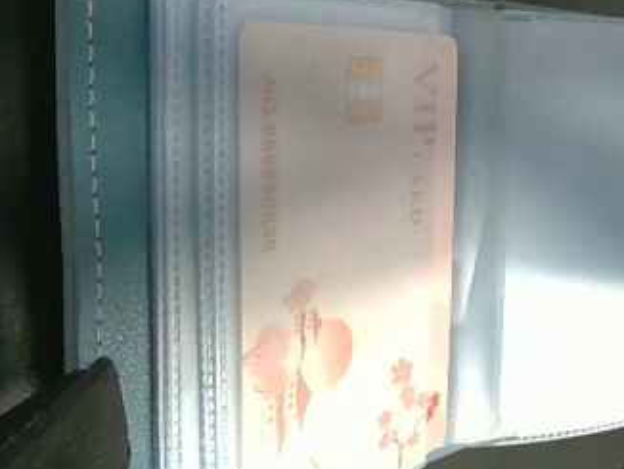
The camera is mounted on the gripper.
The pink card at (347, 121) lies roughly 5.1 cm from the fingertips.
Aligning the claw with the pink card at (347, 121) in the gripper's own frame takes 0.8 cm to the left and 2.0 cm up.
